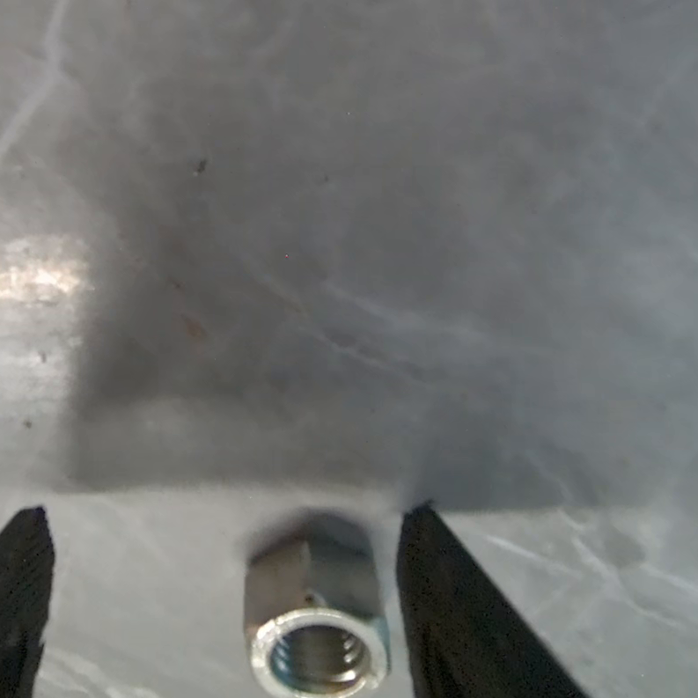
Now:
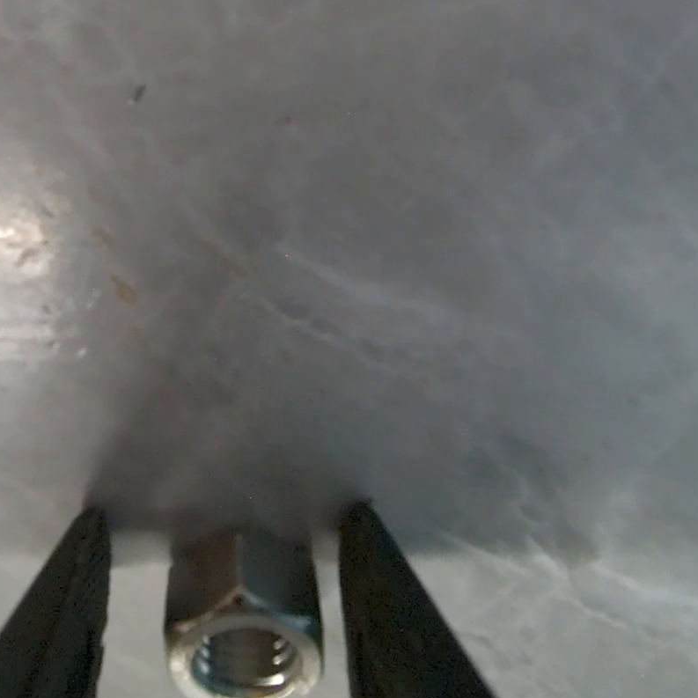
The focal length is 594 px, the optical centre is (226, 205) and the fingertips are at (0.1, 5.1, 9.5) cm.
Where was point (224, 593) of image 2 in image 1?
[296, 596]
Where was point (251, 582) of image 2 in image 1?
[319, 585]
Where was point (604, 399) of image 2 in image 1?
[633, 406]
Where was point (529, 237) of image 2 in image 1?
[547, 264]
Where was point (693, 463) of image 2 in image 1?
out of view
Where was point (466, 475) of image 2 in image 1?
[510, 482]
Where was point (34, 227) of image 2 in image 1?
[119, 280]
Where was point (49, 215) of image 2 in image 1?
[131, 269]
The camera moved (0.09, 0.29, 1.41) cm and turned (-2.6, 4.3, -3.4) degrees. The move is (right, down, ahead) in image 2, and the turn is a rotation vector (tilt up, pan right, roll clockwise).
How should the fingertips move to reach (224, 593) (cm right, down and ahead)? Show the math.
In image 1: (296, 596)
Lens distortion: small
With the camera's turn undone = (296, 596) rotated by (2.6, -4.3, 3.4) degrees = (228, 559)
Disparity in y = 559 - 593 = -34 px
Pixels from centre = 559 - 205 = 354 px
Depth = (focal length * move down - pixels from centre * move ahead) / disparity = (594 * 0.29 - 354 * 1.41) / (-34) = (172.26 - 499.14) / (-34) = -326.88 / (-34) = 9.6 cm
Right of the camera: about 0.0 cm
Down from the camera: about 5.9 cm
Offset = (right, down, depth) - fingertips = (0.0, 5.9, 9.6) - (0.1, 5.1, 9.5) = (-0.1, 0.8, 0.1) cm
Between the fingers? yes
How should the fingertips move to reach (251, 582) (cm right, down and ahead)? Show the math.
In image 1: (319, 585)
Lens distortion: small
With the camera's turn undone = (319, 585) rotated by (2.6, -4.3, 3.4) degrees = (251, 549)
Disparity in y = 549 - 582 = -33 px
Pixels from centre = 549 - 205 = 344 px
Depth = (focal length * move down - pixels from centre * move ahead) / disparity = (594 * 0.29 - 344 * 1.41) / (-33) = (172.26 - 485.04) / (-33) = -312.78 / (-33) = 9.5 cm
Right of the camera: about 0.4 cm
Down from the camera: about 5.6 cm
Offset = (right, down, depth) - fingertips = (0.4, 5.6, 9.5) - (0.1, 5.1, 9.5) = (0.3, 0.5, 0.0) cm
Between the fingers? yes
